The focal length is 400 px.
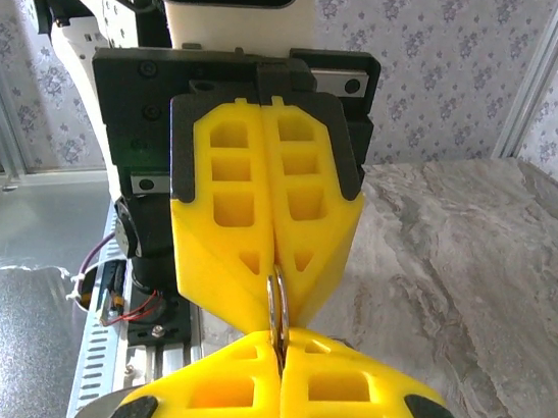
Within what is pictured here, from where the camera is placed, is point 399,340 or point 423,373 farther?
point 399,340

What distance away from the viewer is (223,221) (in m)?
0.104

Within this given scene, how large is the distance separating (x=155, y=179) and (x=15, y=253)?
501 millimetres

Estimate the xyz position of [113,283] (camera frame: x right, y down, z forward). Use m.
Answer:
(-0.214, 0.097, 0.514)

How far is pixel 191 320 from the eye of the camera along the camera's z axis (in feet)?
1.556

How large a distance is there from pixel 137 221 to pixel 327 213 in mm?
349

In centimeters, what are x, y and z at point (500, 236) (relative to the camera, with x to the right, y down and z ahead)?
(35.8, 4.4, 64.5)

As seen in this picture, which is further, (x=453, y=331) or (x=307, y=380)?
(x=453, y=331)

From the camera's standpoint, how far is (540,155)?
2.819ft

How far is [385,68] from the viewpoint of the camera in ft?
2.475

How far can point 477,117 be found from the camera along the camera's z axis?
0.871 m

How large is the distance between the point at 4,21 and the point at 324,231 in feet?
2.300

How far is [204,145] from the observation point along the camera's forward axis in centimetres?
10.7

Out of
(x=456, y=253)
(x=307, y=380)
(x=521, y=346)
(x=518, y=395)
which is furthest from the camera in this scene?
(x=456, y=253)

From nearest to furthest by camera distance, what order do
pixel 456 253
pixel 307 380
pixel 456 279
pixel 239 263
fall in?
1. pixel 307 380
2. pixel 239 263
3. pixel 456 279
4. pixel 456 253

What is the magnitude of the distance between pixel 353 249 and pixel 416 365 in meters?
0.194

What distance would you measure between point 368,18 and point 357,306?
49.7cm

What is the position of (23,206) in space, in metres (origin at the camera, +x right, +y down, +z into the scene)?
(-0.406, -0.004, 0.626)

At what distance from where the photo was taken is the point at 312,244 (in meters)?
0.098

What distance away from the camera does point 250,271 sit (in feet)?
0.306

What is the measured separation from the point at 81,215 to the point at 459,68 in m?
0.750

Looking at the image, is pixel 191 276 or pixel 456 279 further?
pixel 456 279

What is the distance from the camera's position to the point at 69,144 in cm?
71.0
